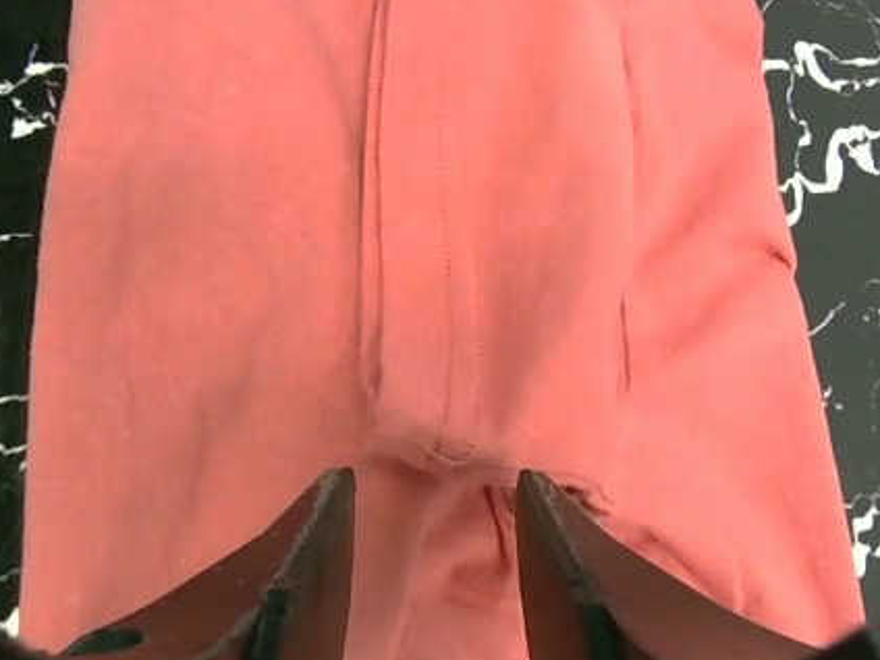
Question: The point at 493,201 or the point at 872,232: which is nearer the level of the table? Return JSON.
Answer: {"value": "point at 872,232"}

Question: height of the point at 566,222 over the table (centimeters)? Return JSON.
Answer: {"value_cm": 3.1}

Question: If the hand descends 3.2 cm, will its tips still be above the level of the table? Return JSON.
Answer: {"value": true}

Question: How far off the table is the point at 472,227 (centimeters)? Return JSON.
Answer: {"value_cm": 2.4}

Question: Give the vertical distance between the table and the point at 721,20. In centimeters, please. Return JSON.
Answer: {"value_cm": 2.0}

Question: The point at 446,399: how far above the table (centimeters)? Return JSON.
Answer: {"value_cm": 3.0}

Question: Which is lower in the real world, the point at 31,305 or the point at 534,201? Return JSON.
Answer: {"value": "point at 31,305"}

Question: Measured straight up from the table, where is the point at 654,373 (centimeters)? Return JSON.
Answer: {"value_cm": 1.8}

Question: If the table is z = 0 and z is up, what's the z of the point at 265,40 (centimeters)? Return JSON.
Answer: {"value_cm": 1.9}

